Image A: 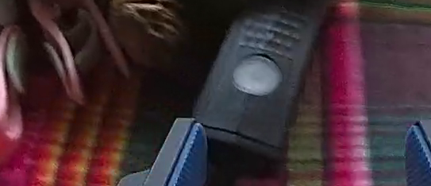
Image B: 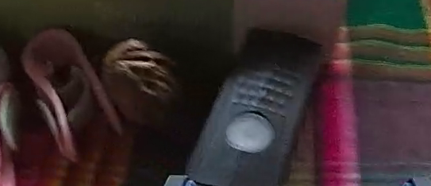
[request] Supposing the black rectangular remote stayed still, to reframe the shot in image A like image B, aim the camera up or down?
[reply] up
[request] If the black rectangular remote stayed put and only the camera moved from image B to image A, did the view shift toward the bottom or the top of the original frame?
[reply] the bottom
